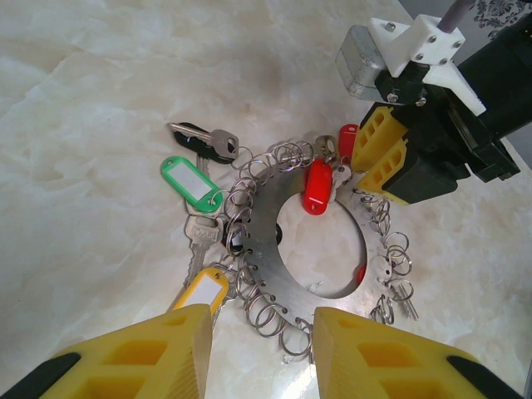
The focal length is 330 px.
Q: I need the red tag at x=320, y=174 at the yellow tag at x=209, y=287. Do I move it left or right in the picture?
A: left
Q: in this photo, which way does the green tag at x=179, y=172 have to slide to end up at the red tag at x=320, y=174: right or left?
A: right
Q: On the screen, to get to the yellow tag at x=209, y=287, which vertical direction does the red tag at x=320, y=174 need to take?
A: down
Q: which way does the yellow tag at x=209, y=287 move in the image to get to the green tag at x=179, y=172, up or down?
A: up
